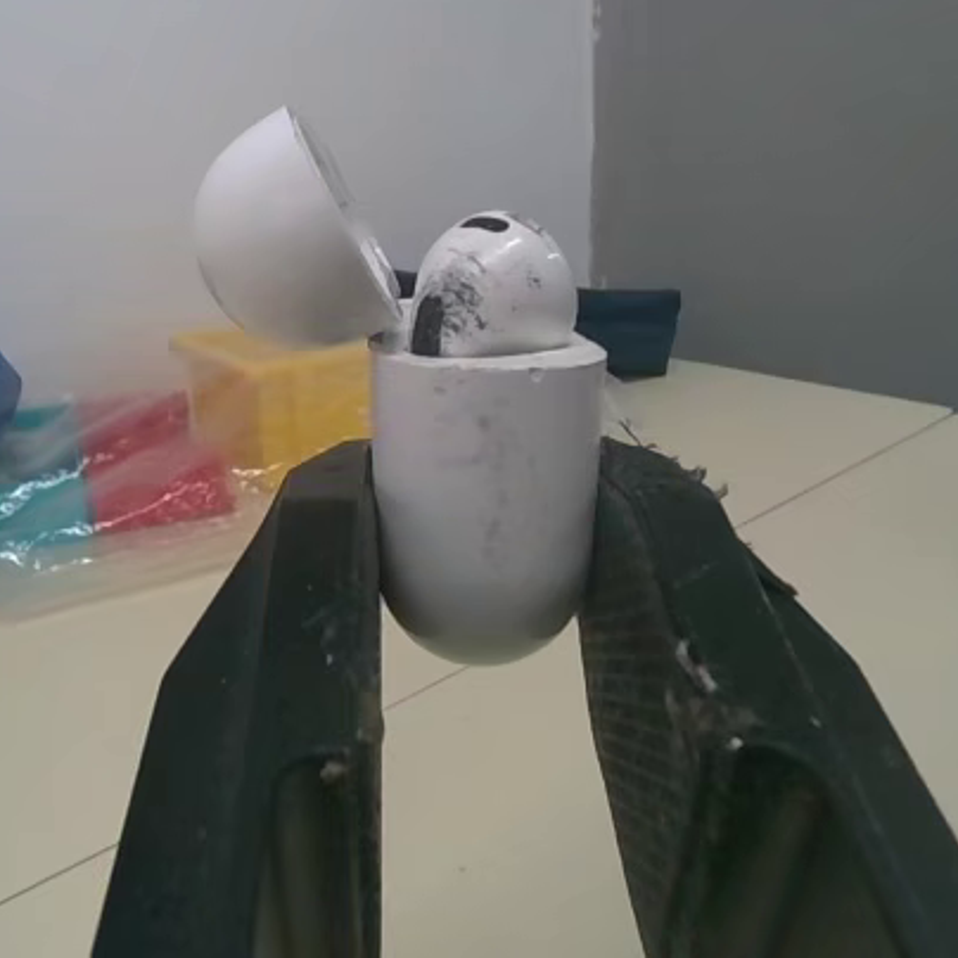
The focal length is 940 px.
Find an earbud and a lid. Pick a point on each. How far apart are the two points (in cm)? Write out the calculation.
Earbud: at (494, 295), depth ≈ 7.8 cm
Lid: at (292, 269), depth ≈ 8.0 cm
Difference in the image plane ≈ 1.7 cm
Depth difference = 8.0 - 7.8 = 0.2 cm
Distance = sqrt(difference in the image plane^2 + depth difference^2) = sqrt(1.7^2 + 0.2^2) = 1.7 cm
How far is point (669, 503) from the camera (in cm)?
7.6
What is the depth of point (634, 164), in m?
0.899
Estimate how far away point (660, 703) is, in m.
0.066
